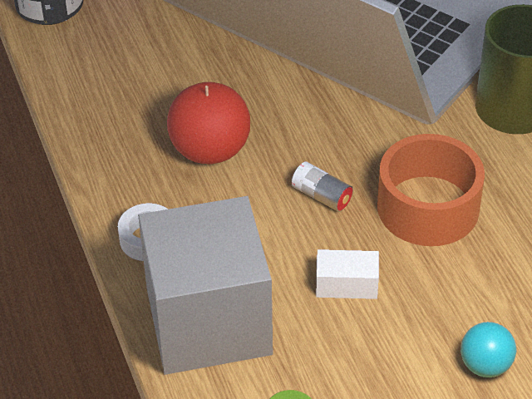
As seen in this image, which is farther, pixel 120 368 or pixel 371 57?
pixel 120 368

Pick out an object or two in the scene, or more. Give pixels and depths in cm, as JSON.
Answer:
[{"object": "box", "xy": [207, 284], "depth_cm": 109.8}, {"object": "battery", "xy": [322, 186], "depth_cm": 126.9}]

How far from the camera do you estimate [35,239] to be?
2.196 metres

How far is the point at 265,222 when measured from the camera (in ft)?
4.175

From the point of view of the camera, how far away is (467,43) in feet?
4.629

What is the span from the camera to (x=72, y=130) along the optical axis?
1354 millimetres

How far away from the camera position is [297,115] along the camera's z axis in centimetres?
136.3

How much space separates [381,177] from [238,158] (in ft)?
0.503

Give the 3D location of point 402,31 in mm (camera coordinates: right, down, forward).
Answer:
(113, -140, 1186)

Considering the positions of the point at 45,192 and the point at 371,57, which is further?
the point at 45,192

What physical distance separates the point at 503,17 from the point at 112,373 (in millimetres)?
925

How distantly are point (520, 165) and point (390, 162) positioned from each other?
138 millimetres

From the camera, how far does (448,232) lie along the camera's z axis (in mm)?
1240

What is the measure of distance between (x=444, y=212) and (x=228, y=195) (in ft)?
0.661

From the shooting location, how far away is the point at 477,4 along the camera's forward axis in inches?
57.12

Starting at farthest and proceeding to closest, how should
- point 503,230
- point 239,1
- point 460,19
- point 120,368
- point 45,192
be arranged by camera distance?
point 45,192 → point 120,368 → point 460,19 → point 239,1 → point 503,230

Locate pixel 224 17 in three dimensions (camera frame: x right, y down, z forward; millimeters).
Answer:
(-41, -180, 1417)

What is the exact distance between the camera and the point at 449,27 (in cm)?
142.7
